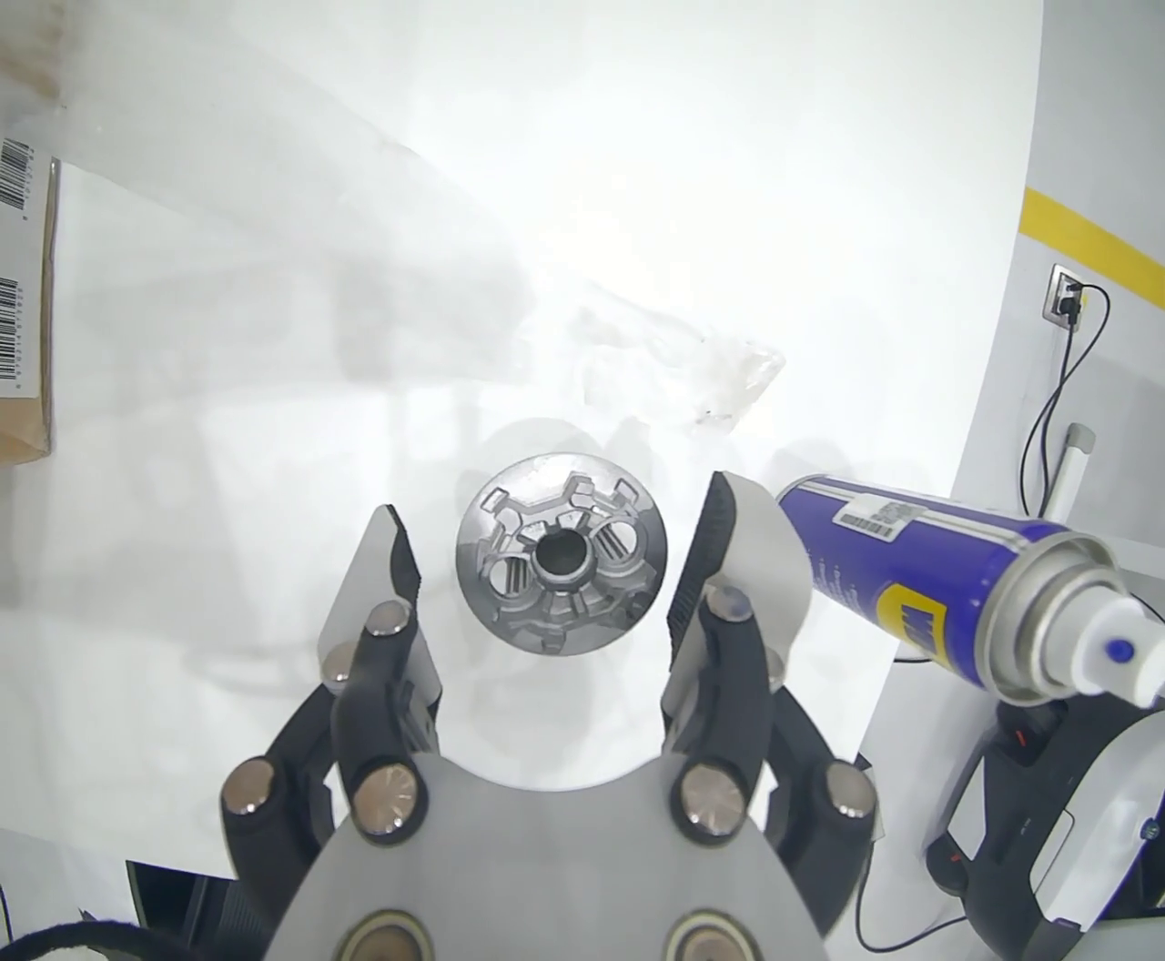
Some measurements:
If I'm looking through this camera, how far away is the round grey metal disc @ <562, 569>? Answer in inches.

Depth: 4.5 in.

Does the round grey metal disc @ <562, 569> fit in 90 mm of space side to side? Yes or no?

yes

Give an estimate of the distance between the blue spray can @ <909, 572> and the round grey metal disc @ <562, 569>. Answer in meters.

Around 0.094 m, point to point.

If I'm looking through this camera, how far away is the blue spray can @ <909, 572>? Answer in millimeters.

The blue spray can @ <909, 572> sits about 116 mm away.

